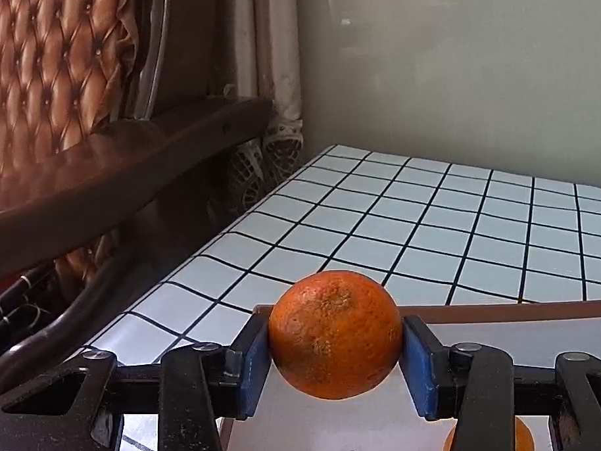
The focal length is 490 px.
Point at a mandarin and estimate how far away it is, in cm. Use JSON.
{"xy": [335, 333], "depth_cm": 12.9}
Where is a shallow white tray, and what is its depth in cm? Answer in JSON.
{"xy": [600, 331], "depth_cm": 23.8}
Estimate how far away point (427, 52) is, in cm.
54.3
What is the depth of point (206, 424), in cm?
7.3
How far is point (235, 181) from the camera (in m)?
0.581
